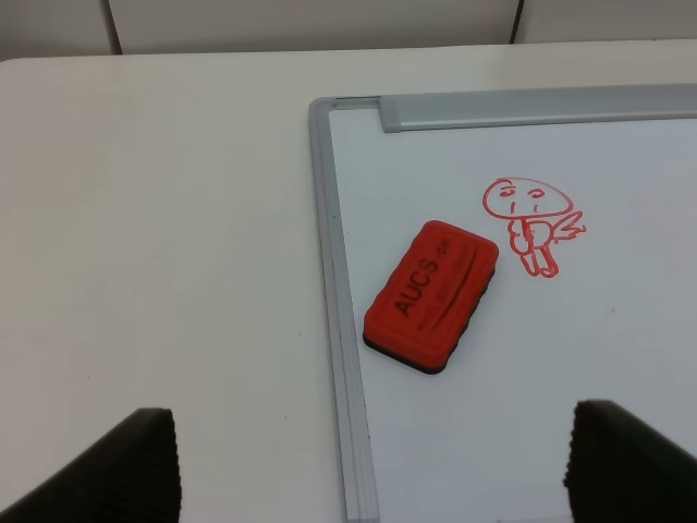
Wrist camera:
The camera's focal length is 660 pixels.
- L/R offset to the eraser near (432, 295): 4.9cm to the right.
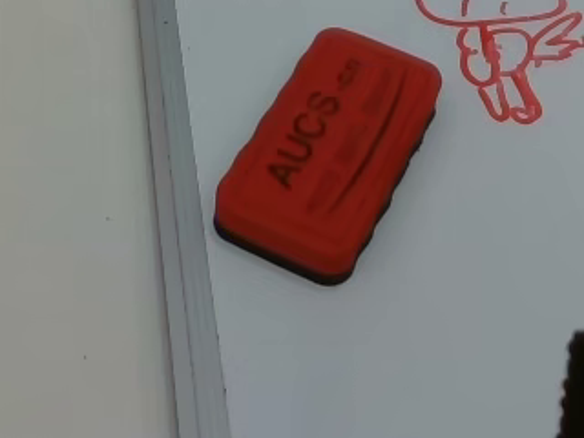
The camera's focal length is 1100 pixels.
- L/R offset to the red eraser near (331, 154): 4.9cm to the right.
